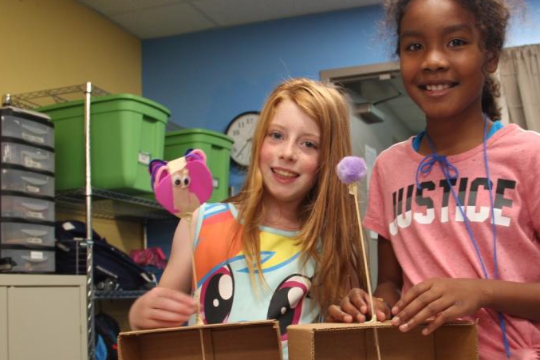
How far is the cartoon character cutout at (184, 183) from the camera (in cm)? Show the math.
Opposite edges: (176, 158), (191, 214)
True size ≈ 9.2 cm
Apparent size = √((191 - 176)² + (214 - 158)²) = 58 px
Focal length ≈ 660 px
Depth = focal length · true size / apparent size = 660 · 9.2 / 58 = 104.7 cm
